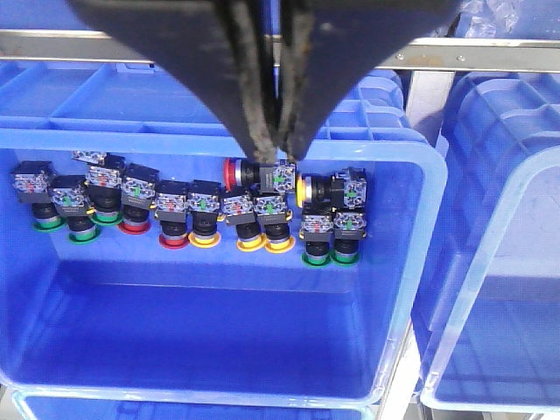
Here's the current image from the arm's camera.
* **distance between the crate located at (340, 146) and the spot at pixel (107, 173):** 284 mm
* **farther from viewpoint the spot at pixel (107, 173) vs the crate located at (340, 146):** the spot at pixel (107, 173)
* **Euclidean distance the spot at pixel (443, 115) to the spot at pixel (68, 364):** 487 mm
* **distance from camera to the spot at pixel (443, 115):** 413 mm
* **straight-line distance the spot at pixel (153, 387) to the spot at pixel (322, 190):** 285 mm
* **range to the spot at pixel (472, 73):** 380 mm
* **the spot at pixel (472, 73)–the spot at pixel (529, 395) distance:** 347 mm
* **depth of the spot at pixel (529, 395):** 475 mm
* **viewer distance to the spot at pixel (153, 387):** 481 mm
